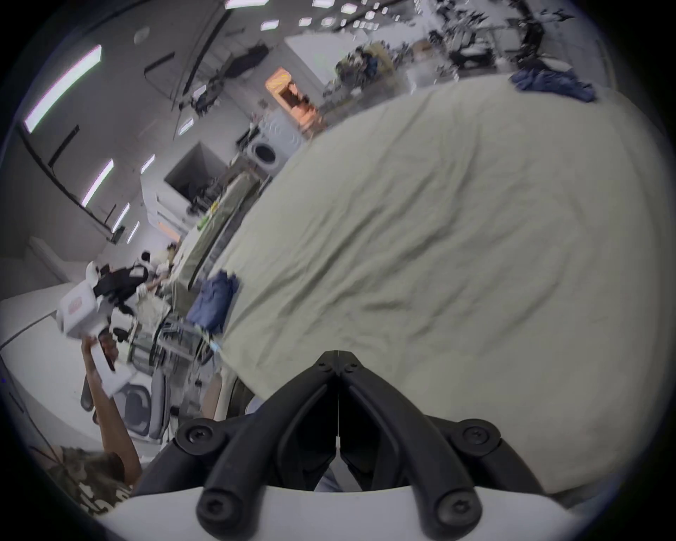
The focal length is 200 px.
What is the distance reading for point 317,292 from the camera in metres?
0.305

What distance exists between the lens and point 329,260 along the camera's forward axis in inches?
12.83

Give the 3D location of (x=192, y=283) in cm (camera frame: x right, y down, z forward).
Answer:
(-102.4, 8.6, 116.8)

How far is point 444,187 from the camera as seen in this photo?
0.259 meters

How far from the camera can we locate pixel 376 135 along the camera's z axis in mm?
520

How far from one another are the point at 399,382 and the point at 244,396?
945 millimetres

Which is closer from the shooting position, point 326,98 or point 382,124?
point 382,124

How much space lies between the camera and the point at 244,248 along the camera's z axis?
2.089 feet

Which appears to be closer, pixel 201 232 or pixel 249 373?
pixel 249 373

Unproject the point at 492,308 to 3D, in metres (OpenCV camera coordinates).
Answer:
(0.147, 0.036, 0.151)

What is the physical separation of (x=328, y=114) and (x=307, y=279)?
6061 mm

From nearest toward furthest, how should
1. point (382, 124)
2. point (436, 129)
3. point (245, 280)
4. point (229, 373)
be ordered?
point (436, 129) < point (245, 280) < point (382, 124) < point (229, 373)

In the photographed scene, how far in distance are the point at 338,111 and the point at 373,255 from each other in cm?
549.5

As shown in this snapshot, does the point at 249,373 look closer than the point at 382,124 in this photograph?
Yes

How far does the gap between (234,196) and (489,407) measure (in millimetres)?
1879

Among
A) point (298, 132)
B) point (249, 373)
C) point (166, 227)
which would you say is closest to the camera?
point (249, 373)

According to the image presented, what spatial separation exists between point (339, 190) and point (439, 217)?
0.876ft

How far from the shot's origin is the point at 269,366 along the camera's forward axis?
282 millimetres

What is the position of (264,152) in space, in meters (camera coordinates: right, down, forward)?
(-1.055, -1.712, 2.443)

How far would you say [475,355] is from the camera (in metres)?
0.142

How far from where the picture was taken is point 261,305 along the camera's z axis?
379mm

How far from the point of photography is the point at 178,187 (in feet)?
17.608

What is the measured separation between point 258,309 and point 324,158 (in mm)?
572
